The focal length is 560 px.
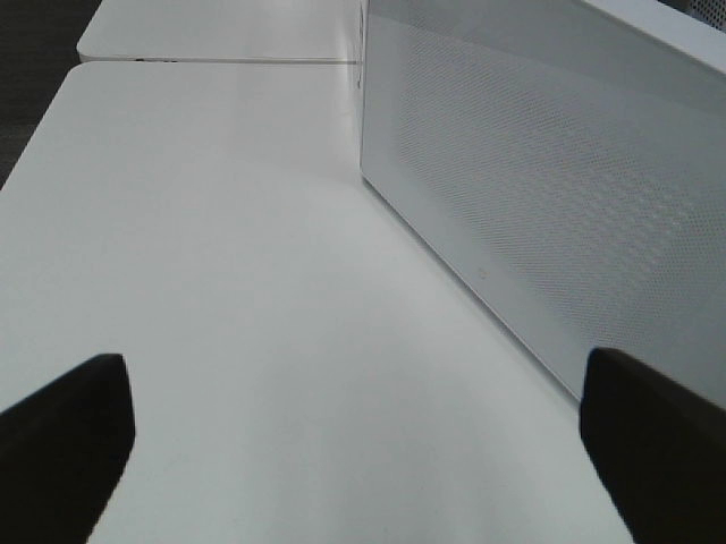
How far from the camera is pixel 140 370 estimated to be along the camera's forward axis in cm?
39.3

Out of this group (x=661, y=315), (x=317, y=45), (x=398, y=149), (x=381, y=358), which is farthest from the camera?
(x=317, y=45)

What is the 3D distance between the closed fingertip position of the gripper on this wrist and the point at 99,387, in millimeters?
51

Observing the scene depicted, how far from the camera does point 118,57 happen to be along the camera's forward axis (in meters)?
0.669

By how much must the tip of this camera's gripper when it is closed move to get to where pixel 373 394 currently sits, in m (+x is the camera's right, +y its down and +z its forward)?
(0.009, 0.069, 0.261)

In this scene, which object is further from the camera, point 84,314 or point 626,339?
point 84,314

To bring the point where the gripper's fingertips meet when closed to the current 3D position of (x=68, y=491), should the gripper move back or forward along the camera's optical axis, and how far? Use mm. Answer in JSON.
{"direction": "back", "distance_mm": 25}

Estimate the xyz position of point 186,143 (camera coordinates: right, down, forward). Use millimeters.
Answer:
(-175, -104, 564)

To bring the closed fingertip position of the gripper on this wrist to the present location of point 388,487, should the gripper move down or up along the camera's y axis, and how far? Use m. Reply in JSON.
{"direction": "down", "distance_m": 0.114}

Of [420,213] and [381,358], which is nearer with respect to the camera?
[381,358]

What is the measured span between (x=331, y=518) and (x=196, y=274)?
0.216 m

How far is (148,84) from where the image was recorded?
63.2 cm

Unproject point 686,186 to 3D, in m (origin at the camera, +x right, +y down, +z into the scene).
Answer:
(0.144, -0.027, 0.250)

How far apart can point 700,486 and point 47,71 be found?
192.7cm

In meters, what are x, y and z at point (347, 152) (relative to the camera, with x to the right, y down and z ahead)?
(-0.013, -0.094, 0.555)

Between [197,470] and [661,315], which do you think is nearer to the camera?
[661,315]

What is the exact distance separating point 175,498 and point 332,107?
412mm

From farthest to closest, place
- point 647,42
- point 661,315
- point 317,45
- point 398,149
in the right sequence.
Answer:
point 317,45, point 398,149, point 661,315, point 647,42

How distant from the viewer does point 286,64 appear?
66.2 centimetres

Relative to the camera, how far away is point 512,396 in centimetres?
38.2

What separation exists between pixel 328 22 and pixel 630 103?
0.548 meters

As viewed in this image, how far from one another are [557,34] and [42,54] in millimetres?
1852

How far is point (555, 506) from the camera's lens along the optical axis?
0.335 metres

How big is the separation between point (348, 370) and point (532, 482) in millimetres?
136

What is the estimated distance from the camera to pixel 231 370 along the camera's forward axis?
393mm

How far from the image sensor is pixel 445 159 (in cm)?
40.1

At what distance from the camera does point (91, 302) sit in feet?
1.417
